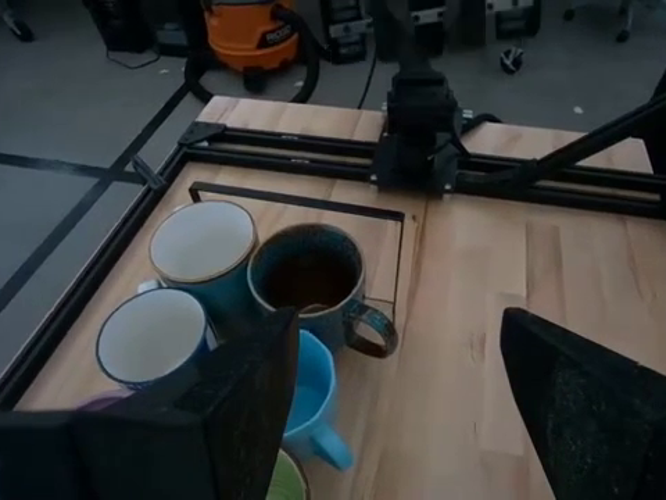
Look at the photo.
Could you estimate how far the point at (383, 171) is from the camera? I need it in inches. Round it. Around 26in.
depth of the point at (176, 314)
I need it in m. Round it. Around 0.38m.
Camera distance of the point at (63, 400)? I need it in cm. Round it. Around 49cm.
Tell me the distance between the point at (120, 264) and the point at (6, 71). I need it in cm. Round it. Around 342cm.
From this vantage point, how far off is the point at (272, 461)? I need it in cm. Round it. Around 9cm.
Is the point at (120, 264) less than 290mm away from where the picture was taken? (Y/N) N.
